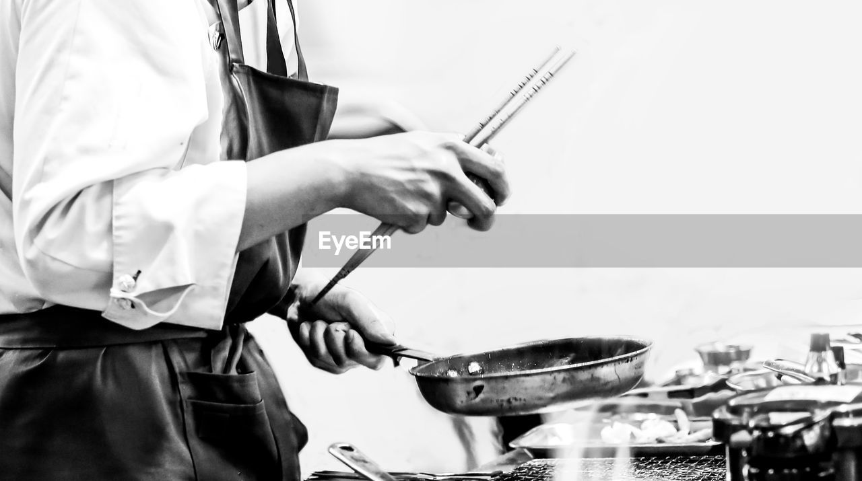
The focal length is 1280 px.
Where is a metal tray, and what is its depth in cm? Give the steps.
Position in the image: (601, 449)
Opposite edges: (513, 440), (722, 446)
Size in pixels = sqrt((722 - 513)**2 + (446 - 440)**2) = 209 px
Actual size ~ 22.9 cm
Distance from the camera = focal length * actual size / size in pixels = 1280 * 22.9 / 209 = 140.2 cm
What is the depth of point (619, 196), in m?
1.437
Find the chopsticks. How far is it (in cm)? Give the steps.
Position in the image: (474, 139)
Opposite edges: (311, 302), (567, 49)
Size in pixels = sqrt((567 - 311)**2 + (302 - 49)**2) = 360 px
Actual size ~ 38.9 cm
Distance from the camera = focal length * actual size / size in pixels = 1280 * 38.9 / 360 = 138.3 cm
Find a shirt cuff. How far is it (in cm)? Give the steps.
Position in the image: (177, 245)
Opposite edges: (144, 327), (208, 164)
Size in pixels = sqrt((208 - 144)**2 + (327 - 164)**2) = 175 px
Actual size ~ 14.0 cm
Distance from the camera = focal length * actual size / size in pixels = 1280 * 14.0 / 175 = 102.4 cm
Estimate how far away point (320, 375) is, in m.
1.507
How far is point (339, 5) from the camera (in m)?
1.473
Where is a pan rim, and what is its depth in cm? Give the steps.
Position in the image: (542, 370)
Opposite edges: (409, 372), (652, 344)
Size in pixels = sqrt((652 - 409)**2 + (372 - 344)**2) = 245 px
Actual size ~ 23.4 cm
Distance from the camera = focal length * actual size / size in pixels = 1280 * 23.4 / 245 = 122.3 cm
